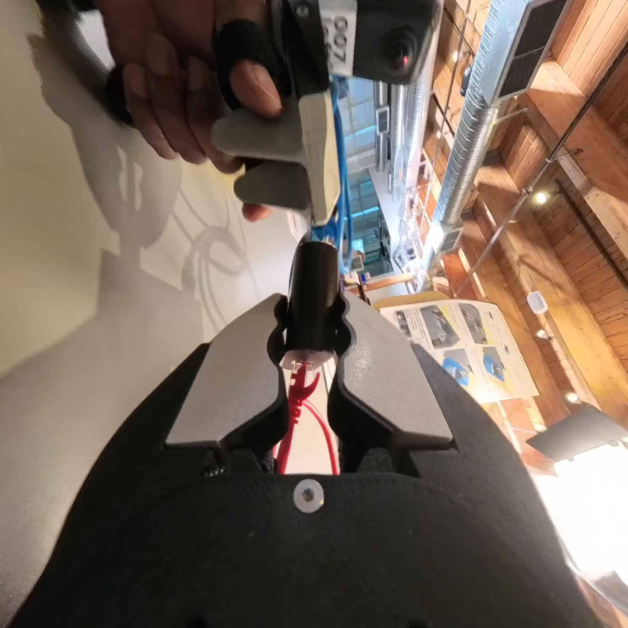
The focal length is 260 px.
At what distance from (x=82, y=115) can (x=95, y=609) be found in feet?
0.659

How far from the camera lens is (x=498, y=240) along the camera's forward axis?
4357mm

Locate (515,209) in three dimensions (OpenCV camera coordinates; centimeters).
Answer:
(221.3, -115.2, 289.6)

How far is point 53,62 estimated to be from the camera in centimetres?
13.1

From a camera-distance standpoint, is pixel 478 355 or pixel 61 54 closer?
pixel 61 54

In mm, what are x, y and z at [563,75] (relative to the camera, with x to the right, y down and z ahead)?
(2416, -2315, 2553)

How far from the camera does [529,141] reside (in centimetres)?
321.8

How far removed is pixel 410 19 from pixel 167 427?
24.5 cm

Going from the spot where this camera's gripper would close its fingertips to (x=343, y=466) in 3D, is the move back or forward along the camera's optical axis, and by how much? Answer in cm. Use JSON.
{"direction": "forward", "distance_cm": 13.8}

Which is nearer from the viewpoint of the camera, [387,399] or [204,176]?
[387,399]

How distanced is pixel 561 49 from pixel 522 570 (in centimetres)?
430.4

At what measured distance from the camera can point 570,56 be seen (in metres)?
2.474

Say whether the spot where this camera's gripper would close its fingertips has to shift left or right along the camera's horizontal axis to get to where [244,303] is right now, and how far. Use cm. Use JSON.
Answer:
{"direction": "left", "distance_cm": 7.3}

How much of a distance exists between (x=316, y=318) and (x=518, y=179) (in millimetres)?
4774

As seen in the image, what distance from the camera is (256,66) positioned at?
0.117 meters

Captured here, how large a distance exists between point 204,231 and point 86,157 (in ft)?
0.332

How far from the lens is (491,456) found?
60 millimetres

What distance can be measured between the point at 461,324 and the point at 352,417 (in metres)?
0.769

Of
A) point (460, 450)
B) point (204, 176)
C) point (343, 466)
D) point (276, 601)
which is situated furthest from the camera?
point (343, 466)

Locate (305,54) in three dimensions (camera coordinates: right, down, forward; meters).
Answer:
(-0.004, -0.120, 0.122)

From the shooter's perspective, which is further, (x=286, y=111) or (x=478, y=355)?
(x=478, y=355)

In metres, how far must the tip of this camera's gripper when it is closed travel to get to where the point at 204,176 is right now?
0.205

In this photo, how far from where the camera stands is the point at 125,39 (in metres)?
0.141

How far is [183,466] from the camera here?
0.058m

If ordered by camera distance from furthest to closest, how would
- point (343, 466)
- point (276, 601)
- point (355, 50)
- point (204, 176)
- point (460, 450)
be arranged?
point (343, 466) → point (204, 176) → point (355, 50) → point (460, 450) → point (276, 601)

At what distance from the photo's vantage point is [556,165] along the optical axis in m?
2.908

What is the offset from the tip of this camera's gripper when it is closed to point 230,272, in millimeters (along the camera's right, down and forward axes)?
(-82, -33, 120)
